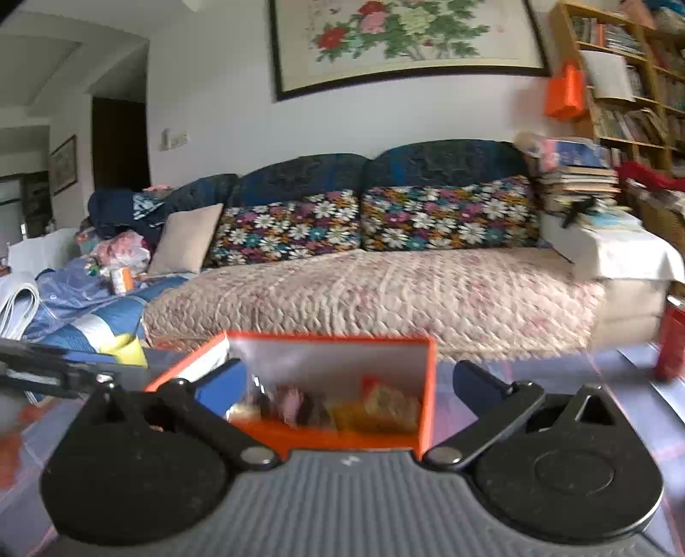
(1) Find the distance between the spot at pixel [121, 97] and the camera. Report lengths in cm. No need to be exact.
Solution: 242
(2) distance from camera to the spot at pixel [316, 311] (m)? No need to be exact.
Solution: 0.87
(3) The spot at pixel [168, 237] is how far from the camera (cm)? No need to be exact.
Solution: 154
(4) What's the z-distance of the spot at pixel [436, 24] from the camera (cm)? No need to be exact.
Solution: 137
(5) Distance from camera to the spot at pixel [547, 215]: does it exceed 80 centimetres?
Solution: yes
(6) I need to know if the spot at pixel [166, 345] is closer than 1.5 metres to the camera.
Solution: yes
